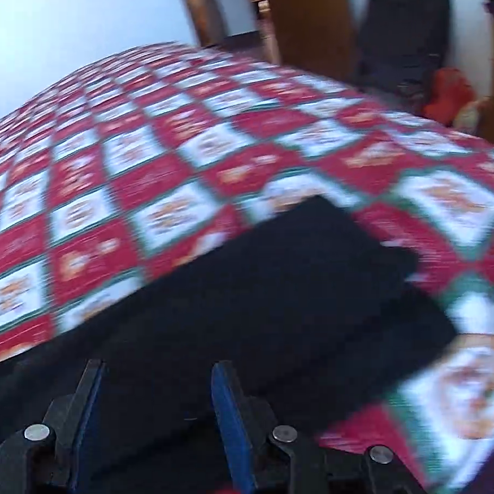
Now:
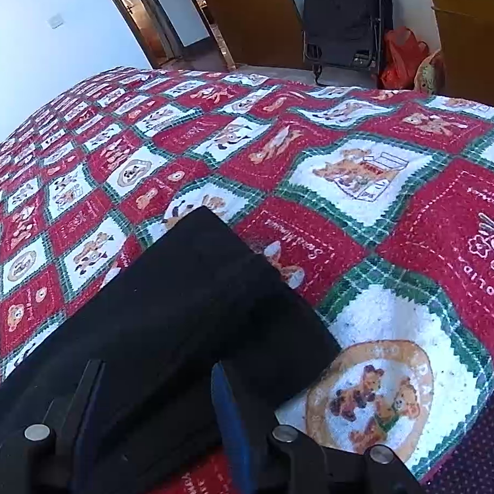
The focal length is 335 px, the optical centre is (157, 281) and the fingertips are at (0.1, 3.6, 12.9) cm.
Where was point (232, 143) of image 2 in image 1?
[324, 142]
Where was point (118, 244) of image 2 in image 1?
[207, 211]
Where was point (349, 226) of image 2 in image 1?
[454, 242]
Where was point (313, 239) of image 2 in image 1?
[425, 246]
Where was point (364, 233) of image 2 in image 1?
[467, 251]
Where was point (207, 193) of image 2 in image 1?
[306, 183]
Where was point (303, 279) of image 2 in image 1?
[420, 276]
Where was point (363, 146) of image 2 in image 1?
[452, 179]
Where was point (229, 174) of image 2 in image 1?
[327, 170]
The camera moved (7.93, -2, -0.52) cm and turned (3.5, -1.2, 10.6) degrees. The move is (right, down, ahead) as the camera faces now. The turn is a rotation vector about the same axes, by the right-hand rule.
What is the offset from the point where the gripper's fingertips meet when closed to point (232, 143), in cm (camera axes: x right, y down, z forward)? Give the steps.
Match in image 1: (324, 142)
Lens distortion: too large to triangulate
Depth ≈ 31.6 cm
Right of the camera ≈ 7.8 cm
Down from the camera ≈ -14.1 cm
Offset = (right, down, depth) - fingertips = (7.8, -14.1, 31.6) - (0.1, 3.6, 12.9) = (7.7, -17.7, 18.7) cm
Would closing now pinch that exact spot? no
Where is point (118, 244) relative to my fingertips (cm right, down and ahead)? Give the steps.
Match in image 1: (207, 211)
Lens distortion: small
Without the rotation = (207, 211) rotated by (-3.5, 1.2, -10.6) degrees = (202, 223)
Disparity in x = 202 - 118 = 84 px
Pixels from centre = 202 - 157 = 45 px
Depth = (focal length × move right - pixels from centre × move ahead) / disparity = (335 × 7.93 - 45 × (-0.52)) / 84 = (2656.55 - (-23.4)) / 84 = 2679.95 / 84 = 31.9 cm
Right of the camera = (x - centre x) × depth / focal length = (118 - 157) × 31.9 / 335 = -3.7 cm
Down from the camera = (y - centre y) × depth / focal length = (244 - 281) × 31.9 / 335 = -3.5 cm
Offset = (right, down, depth) - fingertips = (-3.7, -3.5, 31.9) - (0.1, 3.6, 12.9) = (-3.8, -7.1, 19.0) cm
Would closing now pinch that exact spot? no
